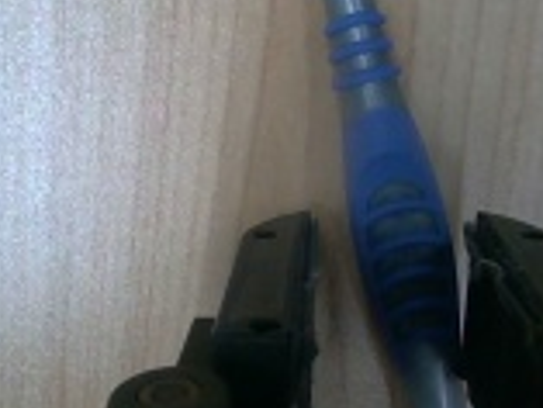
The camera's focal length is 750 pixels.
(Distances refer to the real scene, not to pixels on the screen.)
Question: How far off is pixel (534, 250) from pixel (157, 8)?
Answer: 58 millimeters.

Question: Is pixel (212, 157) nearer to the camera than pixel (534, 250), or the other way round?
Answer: Pixel (534, 250).

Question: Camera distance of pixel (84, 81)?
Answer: 105 millimeters.

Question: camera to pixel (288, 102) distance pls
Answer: 106 millimeters.

